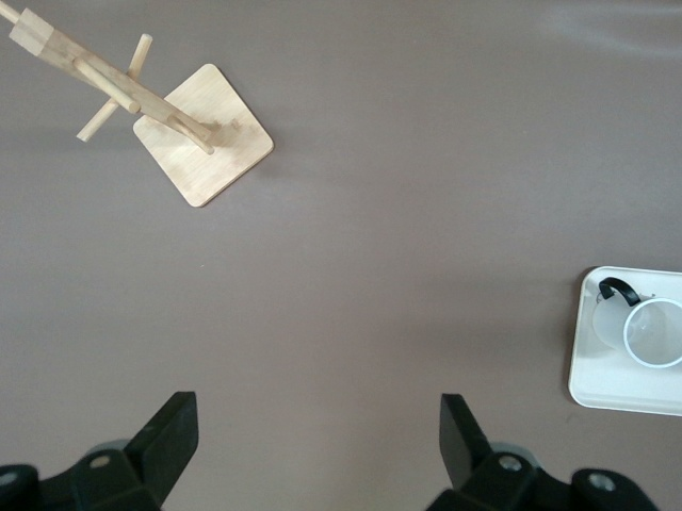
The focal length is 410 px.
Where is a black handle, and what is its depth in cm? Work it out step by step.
Position in the image: (610, 282)
Edges: (599, 285), (638, 296)
Size in pixels = sqrt((638 - 599)^2 + (296 - 285)^2) = 41 px
Actual size: about 5.4 cm
Depth = focal length * actual size / size in pixels = 410 * 5.4 / 41 = 54.0 cm
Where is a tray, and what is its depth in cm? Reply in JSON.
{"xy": [604, 380], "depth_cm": 63.6}
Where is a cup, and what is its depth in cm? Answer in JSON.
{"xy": [654, 335], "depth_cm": 61.5}
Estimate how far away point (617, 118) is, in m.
0.609
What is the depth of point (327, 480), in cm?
66.4
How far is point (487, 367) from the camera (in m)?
0.642
